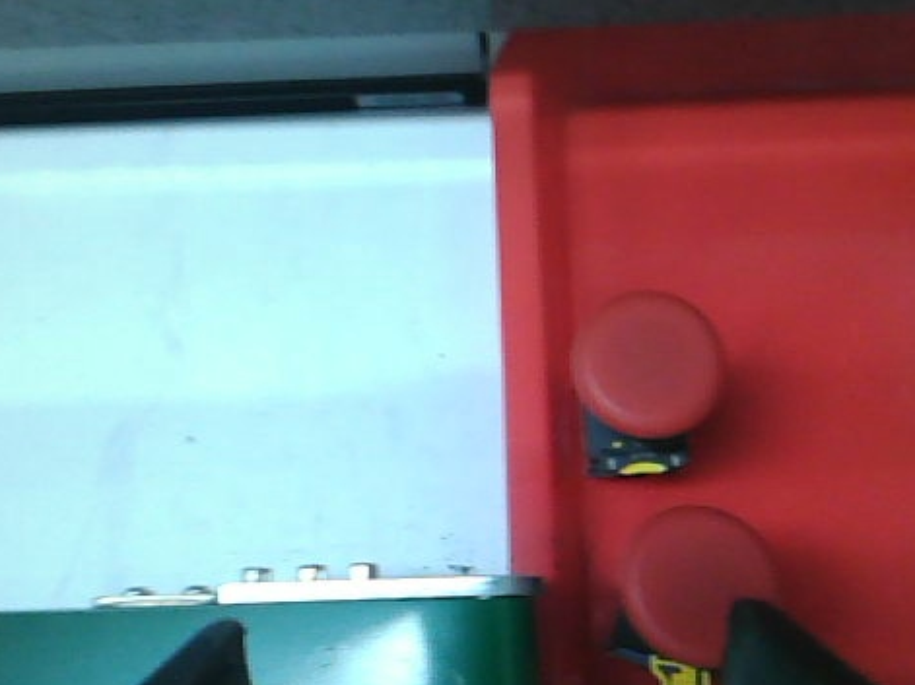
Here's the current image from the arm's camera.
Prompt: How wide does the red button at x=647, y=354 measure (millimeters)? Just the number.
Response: 37

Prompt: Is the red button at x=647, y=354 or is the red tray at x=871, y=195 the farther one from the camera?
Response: red tray

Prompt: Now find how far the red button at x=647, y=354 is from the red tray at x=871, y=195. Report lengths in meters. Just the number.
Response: 0.136

